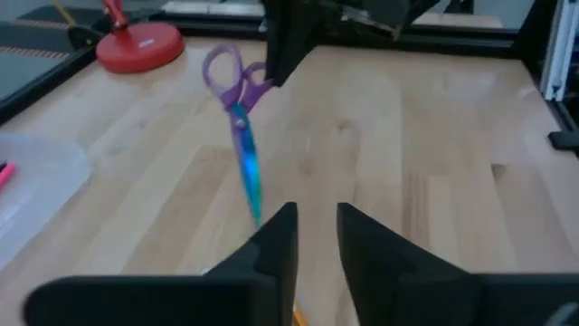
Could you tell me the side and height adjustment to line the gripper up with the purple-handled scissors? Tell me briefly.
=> 2.2 inches to the left and 0.9 inches up.
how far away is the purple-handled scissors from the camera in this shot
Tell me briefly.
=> 9.9 inches.
